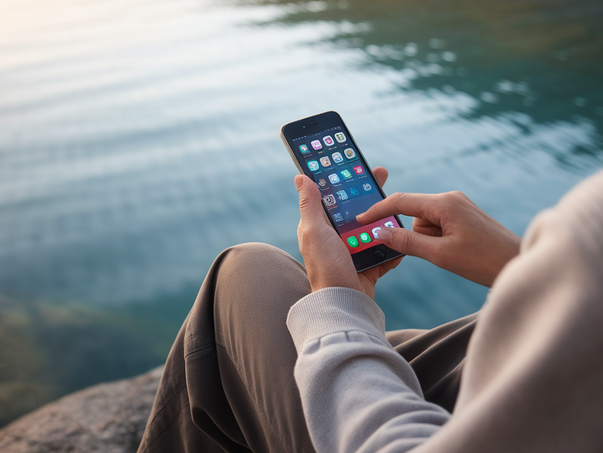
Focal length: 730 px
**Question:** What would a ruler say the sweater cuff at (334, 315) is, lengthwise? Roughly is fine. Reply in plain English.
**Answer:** Judging from the image, the sweater cuff at (334, 315) is about 8 cm long.

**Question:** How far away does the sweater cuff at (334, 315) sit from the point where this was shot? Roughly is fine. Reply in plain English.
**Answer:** The estimated depth of the sweater cuff at (334, 315) from the camera is 64 cm.

